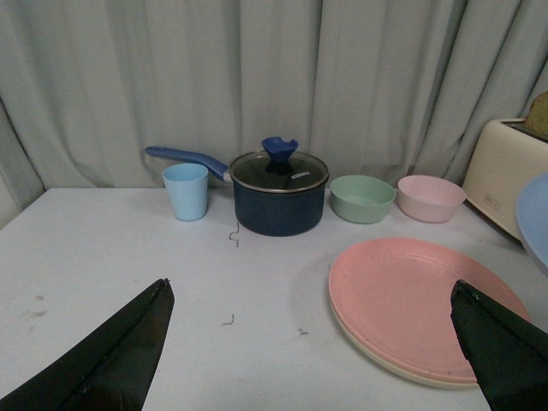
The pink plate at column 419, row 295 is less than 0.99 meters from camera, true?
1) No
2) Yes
2)

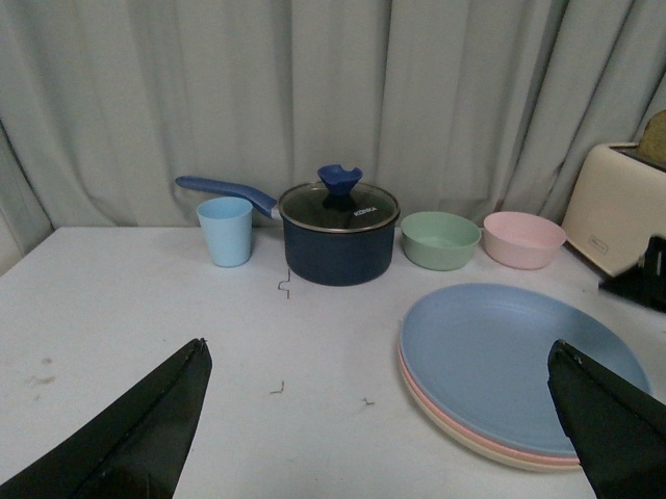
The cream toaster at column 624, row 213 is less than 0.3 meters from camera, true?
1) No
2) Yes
1)

